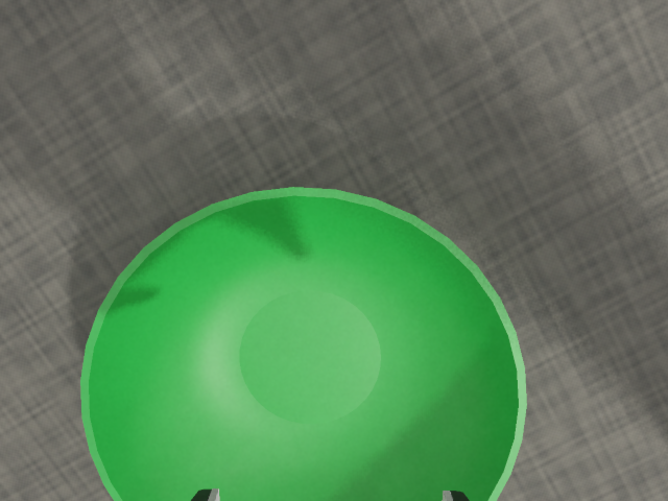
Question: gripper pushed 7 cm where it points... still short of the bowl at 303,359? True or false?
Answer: True

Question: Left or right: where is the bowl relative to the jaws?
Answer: left

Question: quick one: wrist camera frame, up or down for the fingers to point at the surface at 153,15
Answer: up

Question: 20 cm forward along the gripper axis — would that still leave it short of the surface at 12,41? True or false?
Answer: False

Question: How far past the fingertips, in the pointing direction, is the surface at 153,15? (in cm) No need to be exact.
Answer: 10

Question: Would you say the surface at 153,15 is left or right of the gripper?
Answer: left

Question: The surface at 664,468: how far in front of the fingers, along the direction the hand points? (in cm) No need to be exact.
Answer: 11

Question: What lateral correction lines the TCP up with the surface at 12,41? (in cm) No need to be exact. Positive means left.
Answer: 14

